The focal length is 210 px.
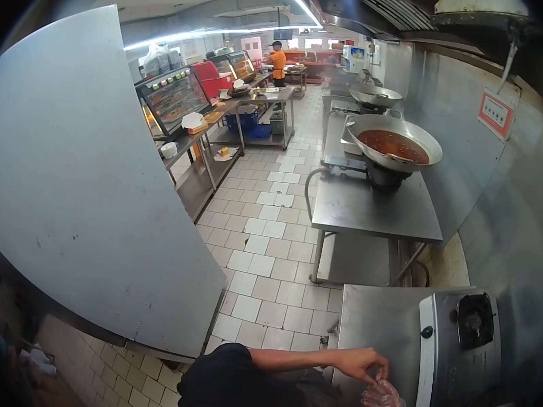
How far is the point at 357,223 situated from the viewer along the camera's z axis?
2.986ft

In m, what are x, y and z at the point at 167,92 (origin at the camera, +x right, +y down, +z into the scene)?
(-1.000, -1.059, 1.606)

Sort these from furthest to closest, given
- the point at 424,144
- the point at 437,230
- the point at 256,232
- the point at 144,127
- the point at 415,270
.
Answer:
the point at 256,232 → the point at 415,270 → the point at 424,144 → the point at 437,230 → the point at 144,127

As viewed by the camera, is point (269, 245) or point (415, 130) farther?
point (269, 245)

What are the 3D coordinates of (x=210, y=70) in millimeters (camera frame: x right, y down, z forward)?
(-774, -1655, 2132)

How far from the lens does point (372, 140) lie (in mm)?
982

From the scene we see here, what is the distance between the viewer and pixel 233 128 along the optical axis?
2856 millimetres

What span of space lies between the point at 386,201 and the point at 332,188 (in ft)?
0.989

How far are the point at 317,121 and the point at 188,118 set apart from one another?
2.104 metres

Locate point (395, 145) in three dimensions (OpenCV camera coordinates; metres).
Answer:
(0.653, -0.312, 0.937)

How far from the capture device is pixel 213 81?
226.3 centimetres

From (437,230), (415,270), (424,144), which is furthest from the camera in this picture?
(415,270)

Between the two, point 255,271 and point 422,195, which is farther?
point 255,271

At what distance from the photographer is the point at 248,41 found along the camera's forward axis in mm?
4094

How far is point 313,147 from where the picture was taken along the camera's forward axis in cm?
269.5

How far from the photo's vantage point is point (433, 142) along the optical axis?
830 mm

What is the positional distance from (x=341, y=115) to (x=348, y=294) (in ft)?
5.104

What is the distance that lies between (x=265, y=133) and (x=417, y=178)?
199.7 centimetres

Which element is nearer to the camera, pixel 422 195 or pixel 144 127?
pixel 144 127

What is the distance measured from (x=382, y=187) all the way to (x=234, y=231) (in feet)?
4.311

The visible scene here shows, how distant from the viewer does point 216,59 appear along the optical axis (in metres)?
2.534

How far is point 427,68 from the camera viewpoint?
103.4 centimetres

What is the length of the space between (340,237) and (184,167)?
6.501 ft
